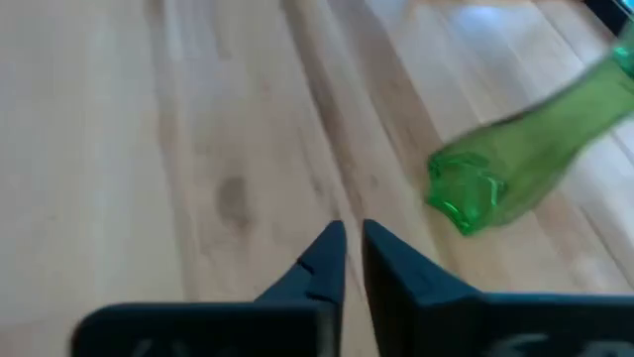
Operator: What's the camera depth reading for the green vase at (484, 188)?
Robot: 20.7 cm or so.
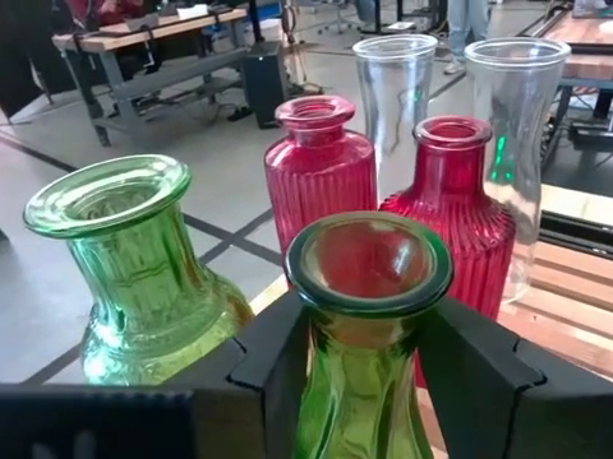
Operator: What's the camera depth reading for the green vase at (128, 276)?
Robot: 13.2 cm or so.
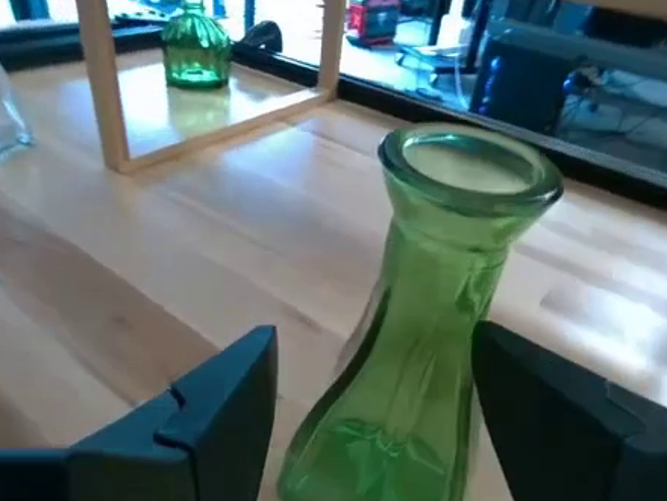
Operator: What's the camera depth reading for the green vase at (420, 351)?
Robot: 10.6 cm or so.
